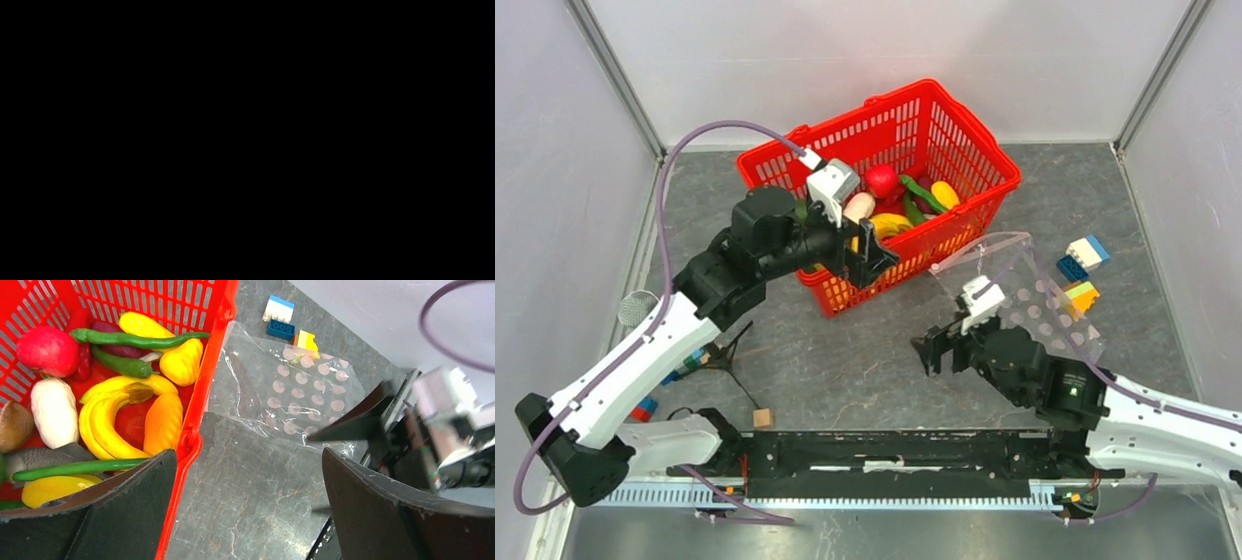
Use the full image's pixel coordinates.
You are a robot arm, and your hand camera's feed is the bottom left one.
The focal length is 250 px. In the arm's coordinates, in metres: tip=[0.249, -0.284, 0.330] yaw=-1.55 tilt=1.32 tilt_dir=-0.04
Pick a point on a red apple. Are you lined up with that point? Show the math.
Red apple: at (46, 350)
Where the gripper would land if lowered straight down: (208, 506)
Error right in the image ≈ -0.252 m
Error up in the image ≈ 0.199 m
Image right, in the arm's axes = (cos(yaw), sin(yaw)) = (cos(-1.55), sin(-1.55)) = (0.021, -1.000)
Image up, in the arm's axes = (-sin(yaw), cos(yaw)) = (1.000, 0.021)
Move = error right × image right + error up × image up = -0.252 × (0.021, -1.000) + 0.199 × (1.000, 0.021) = (0.194, 0.256) m
Goal = tip + move = (0.249, -0.284) + (0.194, 0.256) = (0.443, -0.028) m
Length of the move = √(0.194² + 0.256²) = 0.321 m
Lined up (within 0.02 m)? 0.321 ≥ 0.02, so no
